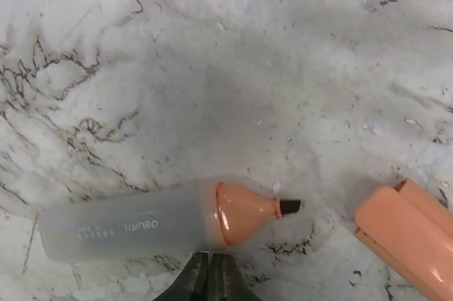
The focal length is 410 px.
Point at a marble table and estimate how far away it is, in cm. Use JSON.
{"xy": [393, 68], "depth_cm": 12.2}
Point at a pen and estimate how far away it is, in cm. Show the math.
Position in the image: (139, 229)
Endpoints: (164, 189), (176, 256)
Span in pixels = √((176 − 164)² + (256 − 189)²) = 68 px
Actual span ≈ 2.6 cm
Depth = focal length × actual span / span in pixels = 410 × 2.6 / 68 = 15.7 cm
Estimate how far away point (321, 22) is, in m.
0.126
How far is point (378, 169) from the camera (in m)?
0.130
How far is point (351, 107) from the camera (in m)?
0.128
